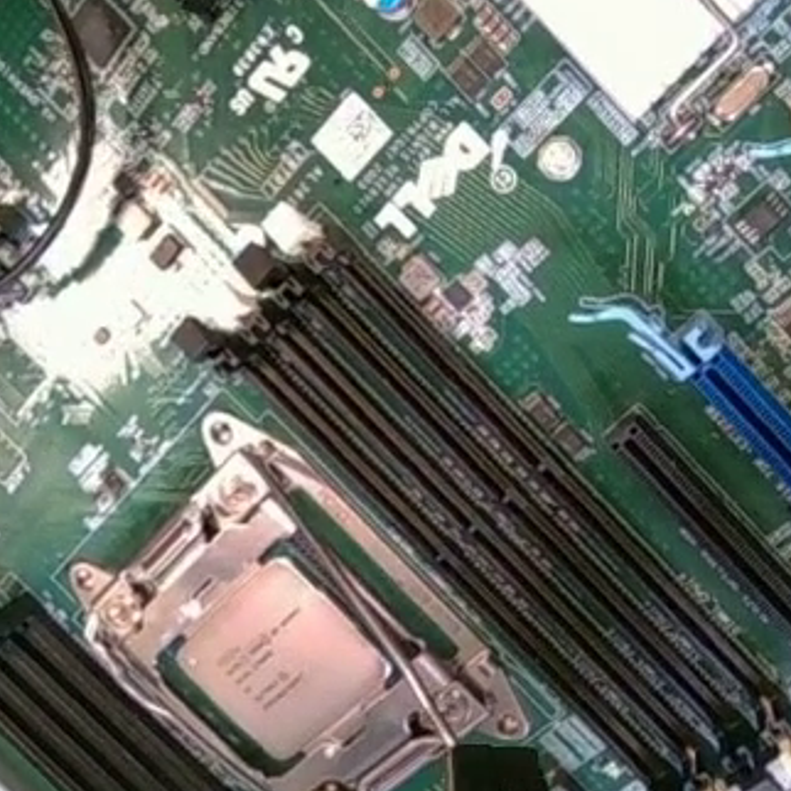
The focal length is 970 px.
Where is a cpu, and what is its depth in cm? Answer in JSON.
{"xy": [278, 654], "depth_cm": 23.0}
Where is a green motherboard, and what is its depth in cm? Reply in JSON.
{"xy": [617, 237], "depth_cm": 19.0}
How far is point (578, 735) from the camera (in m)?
0.23
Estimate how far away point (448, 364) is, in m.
0.20
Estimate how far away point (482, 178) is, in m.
0.19
